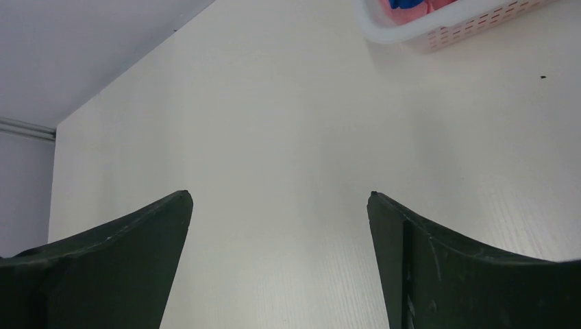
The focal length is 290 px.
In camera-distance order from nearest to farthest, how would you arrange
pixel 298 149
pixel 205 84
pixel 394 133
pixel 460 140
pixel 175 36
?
pixel 460 140, pixel 394 133, pixel 298 149, pixel 205 84, pixel 175 36

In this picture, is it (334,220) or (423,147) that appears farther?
(334,220)

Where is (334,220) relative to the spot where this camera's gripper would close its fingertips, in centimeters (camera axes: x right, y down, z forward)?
(6.1, 4.9, 19.5)

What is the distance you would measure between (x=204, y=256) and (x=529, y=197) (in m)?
0.401

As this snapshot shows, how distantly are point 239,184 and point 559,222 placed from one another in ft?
1.153

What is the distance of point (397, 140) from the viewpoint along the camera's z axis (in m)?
0.322

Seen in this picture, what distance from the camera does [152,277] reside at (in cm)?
10.9

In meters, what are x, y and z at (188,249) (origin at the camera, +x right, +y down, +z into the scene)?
(-0.157, 0.137, 0.463)

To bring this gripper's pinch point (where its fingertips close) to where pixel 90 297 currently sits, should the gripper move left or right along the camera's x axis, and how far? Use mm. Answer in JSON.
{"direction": "left", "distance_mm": 45}

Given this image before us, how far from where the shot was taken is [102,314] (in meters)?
0.080

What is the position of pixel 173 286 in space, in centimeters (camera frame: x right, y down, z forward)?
(-18.1, 19.8, 46.6)

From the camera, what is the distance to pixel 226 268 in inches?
16.38

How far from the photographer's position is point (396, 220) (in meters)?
0.106

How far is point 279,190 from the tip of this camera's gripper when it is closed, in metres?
0.243

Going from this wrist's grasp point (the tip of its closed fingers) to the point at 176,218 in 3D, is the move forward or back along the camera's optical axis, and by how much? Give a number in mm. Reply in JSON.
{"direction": "back", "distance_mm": 19}

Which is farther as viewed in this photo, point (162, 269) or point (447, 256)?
point (162, 269)

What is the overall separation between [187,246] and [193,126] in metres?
0.201

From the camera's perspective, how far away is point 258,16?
0.475m

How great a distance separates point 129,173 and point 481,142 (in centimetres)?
59.5

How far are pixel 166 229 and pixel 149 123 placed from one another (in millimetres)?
530

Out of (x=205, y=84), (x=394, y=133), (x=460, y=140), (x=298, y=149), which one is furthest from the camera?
(x=205, y=84)

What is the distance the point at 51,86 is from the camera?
0.701 metres

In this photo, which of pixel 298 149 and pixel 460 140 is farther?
pixel 298 149

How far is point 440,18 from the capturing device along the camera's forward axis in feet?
0.722

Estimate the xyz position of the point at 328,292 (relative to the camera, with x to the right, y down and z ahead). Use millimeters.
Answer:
(47, 147, 332)

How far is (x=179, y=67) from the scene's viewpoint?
0.568 meters

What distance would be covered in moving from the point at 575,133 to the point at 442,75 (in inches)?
4.79
